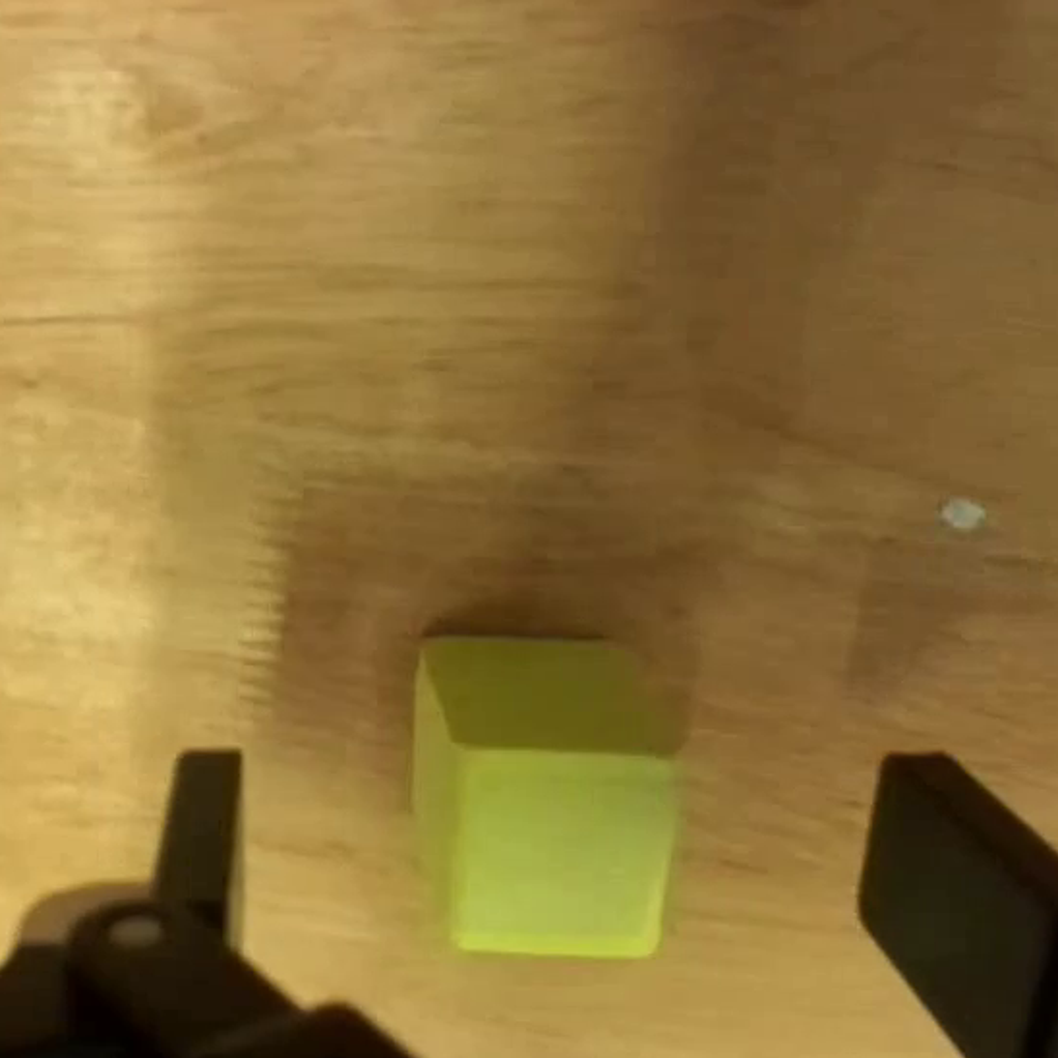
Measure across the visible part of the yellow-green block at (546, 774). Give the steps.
Actual size ≈ 4.2 cm
Opposite edges: (541, 955), (550, 642)
Size in the image = √((550 − 541)² + (955 − 642)²) = 313 px
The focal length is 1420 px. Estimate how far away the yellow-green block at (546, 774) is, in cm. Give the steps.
Depth = focal length × actual size ÷ size in the image = 1420 × 4.2 ÷ 313 = 19.1 cm
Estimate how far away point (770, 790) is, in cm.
20.8
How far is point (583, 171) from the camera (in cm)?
16.4
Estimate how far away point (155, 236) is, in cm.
17.3
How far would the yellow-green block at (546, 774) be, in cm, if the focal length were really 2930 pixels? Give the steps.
Depth = focal length × actual size ÷ size in the image = 2930 × 4.2 ÷ 313 = 39.3 cm
